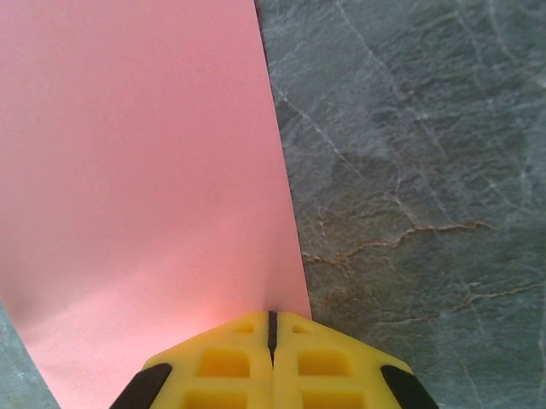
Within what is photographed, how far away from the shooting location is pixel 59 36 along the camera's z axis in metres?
0.085

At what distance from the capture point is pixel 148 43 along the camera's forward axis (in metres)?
0.076

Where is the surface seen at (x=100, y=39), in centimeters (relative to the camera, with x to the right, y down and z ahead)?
(-4.3, -4.0, 8.1)

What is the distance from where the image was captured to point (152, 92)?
80mm

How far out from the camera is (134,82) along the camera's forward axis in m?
0.081

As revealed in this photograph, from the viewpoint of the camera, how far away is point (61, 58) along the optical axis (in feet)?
0.284

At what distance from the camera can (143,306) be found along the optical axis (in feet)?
0.350

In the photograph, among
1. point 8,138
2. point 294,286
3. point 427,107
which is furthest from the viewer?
point 8,138

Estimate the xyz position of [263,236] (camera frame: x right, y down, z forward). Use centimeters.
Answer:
(-0.3, 0.9, 8.3)

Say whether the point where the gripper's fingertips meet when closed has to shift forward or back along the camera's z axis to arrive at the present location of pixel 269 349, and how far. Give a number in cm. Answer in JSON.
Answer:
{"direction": "back", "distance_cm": 2.4}

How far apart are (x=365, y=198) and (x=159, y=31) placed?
59 mm

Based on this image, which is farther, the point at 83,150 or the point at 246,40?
the point at 83,150

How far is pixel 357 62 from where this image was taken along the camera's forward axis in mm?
63

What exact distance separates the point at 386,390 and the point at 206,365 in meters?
0.036

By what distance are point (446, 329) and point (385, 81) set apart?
55 millimetres

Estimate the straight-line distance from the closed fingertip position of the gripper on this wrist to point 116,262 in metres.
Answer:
0.055

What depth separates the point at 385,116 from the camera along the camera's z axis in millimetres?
64

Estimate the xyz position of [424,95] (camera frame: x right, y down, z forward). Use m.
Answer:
(0.027, -0.019, 0.060)

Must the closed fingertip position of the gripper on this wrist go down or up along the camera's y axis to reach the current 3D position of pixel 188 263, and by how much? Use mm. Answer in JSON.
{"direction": "up", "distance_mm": 18}

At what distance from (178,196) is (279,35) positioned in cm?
4.6

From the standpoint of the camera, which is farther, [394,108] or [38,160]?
[38,160]

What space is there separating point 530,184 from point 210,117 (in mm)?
65

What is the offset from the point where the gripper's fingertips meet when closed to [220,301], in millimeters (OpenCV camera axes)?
(-16, -7, 1)

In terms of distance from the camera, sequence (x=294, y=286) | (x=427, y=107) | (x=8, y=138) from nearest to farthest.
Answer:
1. (x=427, y=107)
2. (x=294, y=286)
3. (x=8, y=138)

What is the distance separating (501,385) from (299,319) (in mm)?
46

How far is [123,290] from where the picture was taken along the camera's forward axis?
0.109 meters

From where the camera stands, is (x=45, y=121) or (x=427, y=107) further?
(x=45, y=121)
